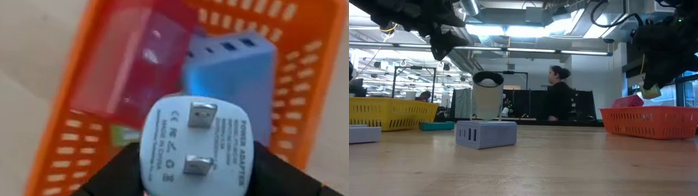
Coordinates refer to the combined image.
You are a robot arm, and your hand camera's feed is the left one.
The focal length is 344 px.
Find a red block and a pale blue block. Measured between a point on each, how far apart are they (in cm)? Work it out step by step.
Red block: pixel (138, 50), depth ≈ 13.5 cm
Pale blue block: pixel (233, 71), depth ≈ 15.2 cm
Gap across the image ≈ 4.1 cm
Depth gap = 15.2 - 13.5 = 1.7 cm
Straight-line distance = sqrt(gap across the image^2 + depth gap^2) = sqrt(4.1^2 + 1.7^2) = 4.4 cm
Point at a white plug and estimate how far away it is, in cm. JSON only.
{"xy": [198, 150], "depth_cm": 9.0}
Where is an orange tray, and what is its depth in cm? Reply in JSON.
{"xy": [307, 40], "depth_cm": 17.0}
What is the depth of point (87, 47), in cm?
16.1
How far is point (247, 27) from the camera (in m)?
0.180
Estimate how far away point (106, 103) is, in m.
0.136
